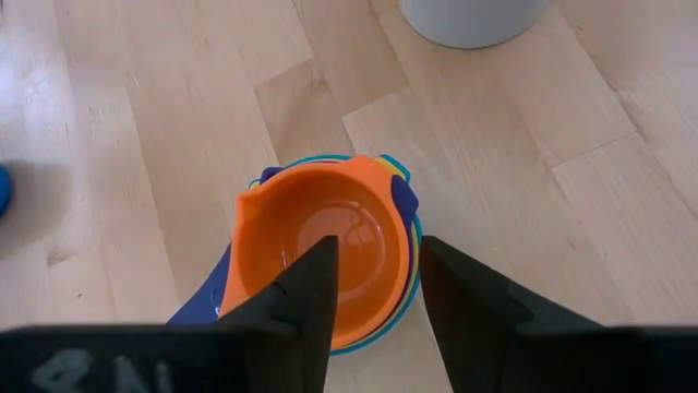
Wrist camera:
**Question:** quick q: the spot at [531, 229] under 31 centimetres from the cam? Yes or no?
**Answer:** yes

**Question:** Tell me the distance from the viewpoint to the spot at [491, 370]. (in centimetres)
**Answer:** Depth: 6.5 centimetres.

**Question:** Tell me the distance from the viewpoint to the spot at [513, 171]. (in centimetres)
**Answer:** Estimated at 19.7 centimetres.

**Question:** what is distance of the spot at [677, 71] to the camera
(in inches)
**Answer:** Somewhere near 7.4 inches.

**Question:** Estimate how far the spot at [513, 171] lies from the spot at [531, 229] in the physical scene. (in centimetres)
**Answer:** It's about 3.3 centimetres.

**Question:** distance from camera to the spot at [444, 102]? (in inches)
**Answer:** The camera is 8.4 inches from the spot at [444, 102].

